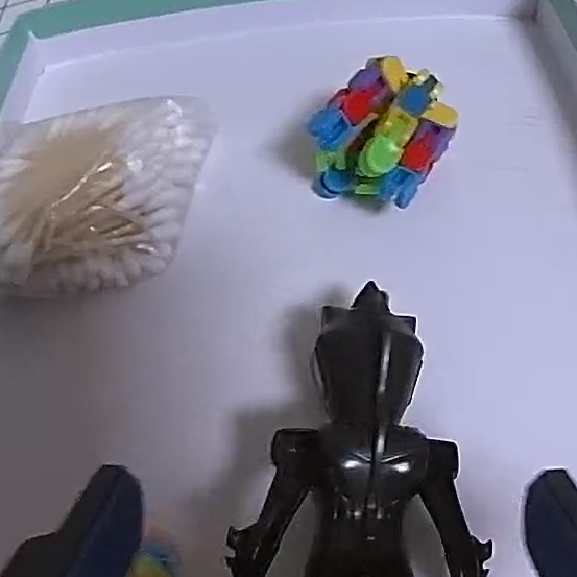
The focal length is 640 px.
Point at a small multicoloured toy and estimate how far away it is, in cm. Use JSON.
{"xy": [381, 134], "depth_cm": 17.9}
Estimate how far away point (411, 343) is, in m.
0.15
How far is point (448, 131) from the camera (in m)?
0.19
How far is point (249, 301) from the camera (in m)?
0.19
